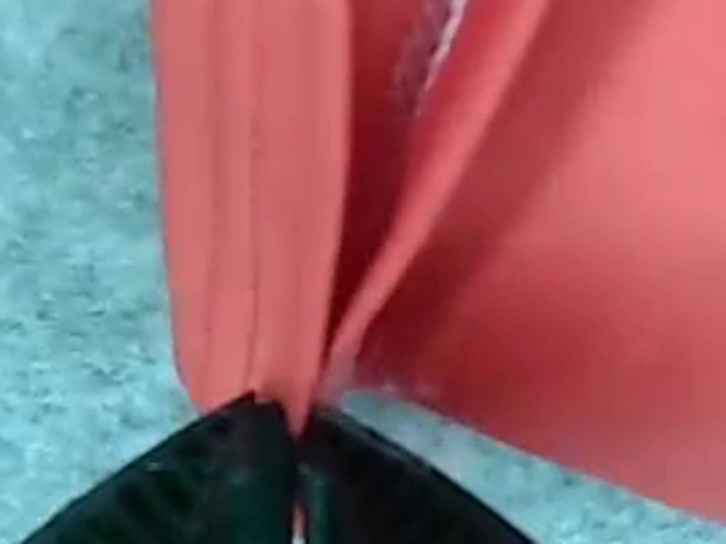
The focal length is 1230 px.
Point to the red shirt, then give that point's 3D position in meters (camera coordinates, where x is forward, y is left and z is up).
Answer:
[656, 128], at (0.120, -0.029, 0.014)

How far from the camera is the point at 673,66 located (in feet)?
0.383

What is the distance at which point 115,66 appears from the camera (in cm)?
12.4

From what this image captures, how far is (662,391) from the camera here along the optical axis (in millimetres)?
131

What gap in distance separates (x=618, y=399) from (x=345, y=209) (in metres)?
0.037

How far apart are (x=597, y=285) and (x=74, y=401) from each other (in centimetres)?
6.7

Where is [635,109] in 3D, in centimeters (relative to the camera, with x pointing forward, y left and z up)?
(11.9, -2.6, 1.6)

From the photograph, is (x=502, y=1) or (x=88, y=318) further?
(x=88, y=318)

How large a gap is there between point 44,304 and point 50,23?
0.036 meters

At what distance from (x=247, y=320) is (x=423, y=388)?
23 millimetres

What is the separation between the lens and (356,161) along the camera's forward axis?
0.403 ft

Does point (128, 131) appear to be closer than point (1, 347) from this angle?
Yes

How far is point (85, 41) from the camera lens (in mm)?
123

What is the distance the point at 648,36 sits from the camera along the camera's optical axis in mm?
116

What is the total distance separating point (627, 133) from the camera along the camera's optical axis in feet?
0.395

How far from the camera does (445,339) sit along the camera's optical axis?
0.136 metres

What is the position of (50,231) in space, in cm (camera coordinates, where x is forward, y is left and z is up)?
(13.7, 3.5, 0.5)

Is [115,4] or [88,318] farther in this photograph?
[88,318]
